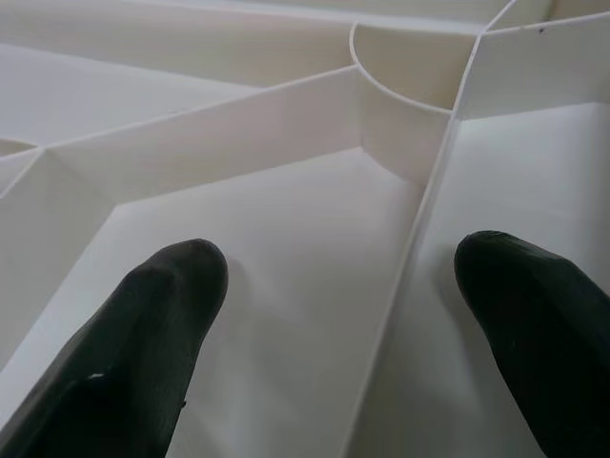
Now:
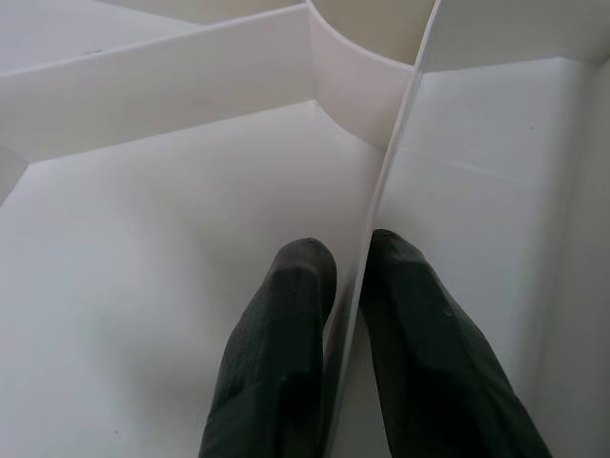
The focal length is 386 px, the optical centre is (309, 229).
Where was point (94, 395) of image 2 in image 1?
out of view
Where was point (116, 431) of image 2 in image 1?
out of view
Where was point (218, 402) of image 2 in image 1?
on the gripper
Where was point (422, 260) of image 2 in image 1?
on the gripper
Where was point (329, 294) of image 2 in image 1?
on the gripper
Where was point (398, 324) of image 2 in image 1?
on the gripper
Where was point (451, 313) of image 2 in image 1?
on the gripper
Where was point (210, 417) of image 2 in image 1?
on the gripper
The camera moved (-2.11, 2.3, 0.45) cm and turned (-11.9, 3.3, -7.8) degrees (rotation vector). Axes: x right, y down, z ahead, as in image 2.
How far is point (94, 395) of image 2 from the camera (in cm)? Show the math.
Same point in image 1: out of view, so can't triangulate
Depth by eye ≈ 11.2 cm
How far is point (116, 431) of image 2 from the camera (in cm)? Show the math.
Same point in image 1: out of view, so can't triangulate
Depth by eye ≈ 10.6 cm
